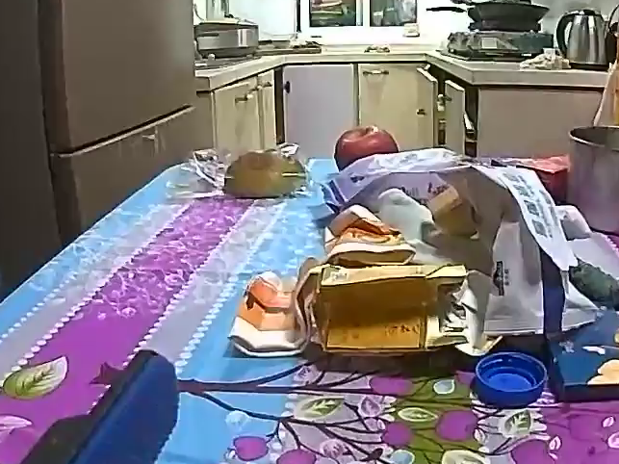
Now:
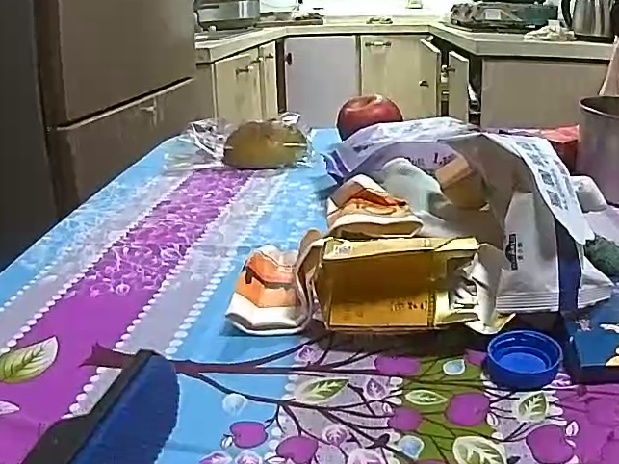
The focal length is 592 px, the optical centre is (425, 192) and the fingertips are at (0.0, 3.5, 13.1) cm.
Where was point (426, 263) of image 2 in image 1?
[419, 289]
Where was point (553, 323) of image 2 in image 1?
[538, 345]
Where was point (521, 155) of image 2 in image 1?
[507, 186]
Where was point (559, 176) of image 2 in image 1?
[544, 206]
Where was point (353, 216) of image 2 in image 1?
[349, 244]
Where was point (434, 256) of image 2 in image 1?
[426, 282]
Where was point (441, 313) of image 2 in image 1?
[432, 336]
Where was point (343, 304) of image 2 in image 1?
[340, 327]
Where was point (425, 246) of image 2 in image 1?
[417, 273]
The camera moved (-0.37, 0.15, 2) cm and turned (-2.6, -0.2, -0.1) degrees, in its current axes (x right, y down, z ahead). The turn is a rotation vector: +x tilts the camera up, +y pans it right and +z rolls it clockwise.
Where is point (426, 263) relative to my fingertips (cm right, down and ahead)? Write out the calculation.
Match in image 1: (419, 289)
Lens distortion: small
Corrected for the turn = (419, 289) rotated by (2.6, 0.2, 0.1) degrees = (421, 262)
Disparity in x = 421 − 426 = -5 px, too small to triangulate
Depth by eye ≈ 31.4 cm
Right of the camera = (x − centre x) × depth / focal length = (426 − 425) × 31.4 / 592 = 0.1 cm
Down from the camera = (y − centre y) × depth / focal length = (263 − 192) × 31.4 / 592 = 3.8 cm
Offset = (right, down, depth) − fingertips = (0.1, 3.8, 31.4) − (0.0, 3.5, 13.1) = (0.1, 0.3, 18.3) cm
Would the fingertips close on that exact spot? no
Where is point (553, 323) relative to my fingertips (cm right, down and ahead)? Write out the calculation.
Match in image 1: (538, 345)
Lens distortion: small
Corrected for the turn = (538, 345) rotated by (2.6, 0.2, 0.1) degrees = (539, 317)
Disparity in x = 539 − 553 = -14 px
Pixels from centre = 539 − 425 = 114 px
Depth = (focal length × move right − pixels from centre × move ahead) / disparity = (592 × (-0.37) − 114 × 2) / (-14) = (-219.04 − 228) / (-14) = -447.04 / (-14) = 31.9 cm
Right of the camera ≈ 7.1 cm
Down from the camera ≈ 7.3 cm
Offset = (right, down, depth) − fingertips = (7.1, 7.3, 31.9) − (0.0, 3.5, 13.1) = (7.1, 3.8, 18.8) cm
Would the fingertips close on that exact spot? no
